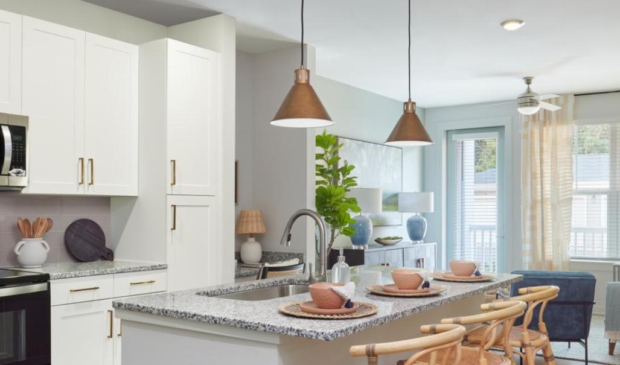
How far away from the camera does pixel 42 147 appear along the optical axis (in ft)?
12.0

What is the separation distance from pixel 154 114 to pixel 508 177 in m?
5.26

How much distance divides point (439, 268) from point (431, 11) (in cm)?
467

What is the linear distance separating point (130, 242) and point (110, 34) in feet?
4.79

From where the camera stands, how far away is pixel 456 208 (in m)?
8.38

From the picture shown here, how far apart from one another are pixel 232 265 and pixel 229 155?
0.81 metres

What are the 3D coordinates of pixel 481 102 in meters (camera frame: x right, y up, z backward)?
(2.29, 1.06, -8.05)

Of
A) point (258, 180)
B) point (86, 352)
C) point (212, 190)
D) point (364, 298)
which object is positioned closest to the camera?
point (364, 298)

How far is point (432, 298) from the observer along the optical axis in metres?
2.40

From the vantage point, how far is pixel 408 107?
320 cm

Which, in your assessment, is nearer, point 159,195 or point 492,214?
point 159,195

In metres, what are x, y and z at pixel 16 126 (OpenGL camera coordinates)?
(-1.63, 0.30, -3.49)

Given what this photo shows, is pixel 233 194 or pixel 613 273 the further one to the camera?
pixel 613 273

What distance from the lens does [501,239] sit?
7978mm

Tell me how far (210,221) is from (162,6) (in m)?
1.56

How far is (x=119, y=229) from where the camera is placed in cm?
430

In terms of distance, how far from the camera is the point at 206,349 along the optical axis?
2.09m

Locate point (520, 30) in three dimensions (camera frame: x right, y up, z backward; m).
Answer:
(1.68, 1.21, -4.82)

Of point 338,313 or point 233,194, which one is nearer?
point 338,313

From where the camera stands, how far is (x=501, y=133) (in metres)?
8.06

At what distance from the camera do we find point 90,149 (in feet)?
12.9

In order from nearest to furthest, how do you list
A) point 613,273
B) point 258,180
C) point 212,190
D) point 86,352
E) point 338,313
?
point 338,313 < point 86,352 < point 212,190 < point 258,180 < point 613,273

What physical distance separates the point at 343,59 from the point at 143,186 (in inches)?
97.7
